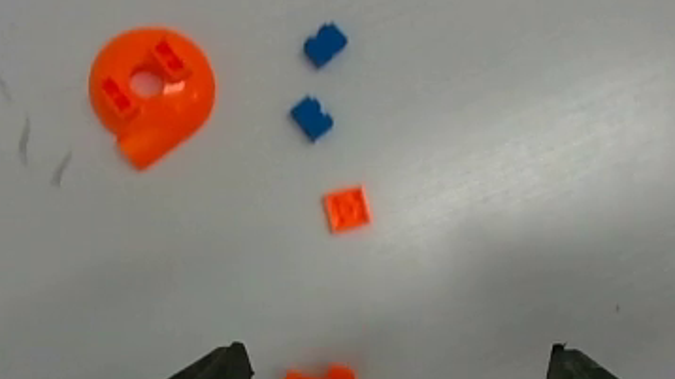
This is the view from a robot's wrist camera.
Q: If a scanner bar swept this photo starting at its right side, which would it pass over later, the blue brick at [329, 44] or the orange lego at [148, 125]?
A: The orange lego
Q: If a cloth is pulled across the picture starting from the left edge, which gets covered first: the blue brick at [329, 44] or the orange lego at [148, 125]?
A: The orange lego
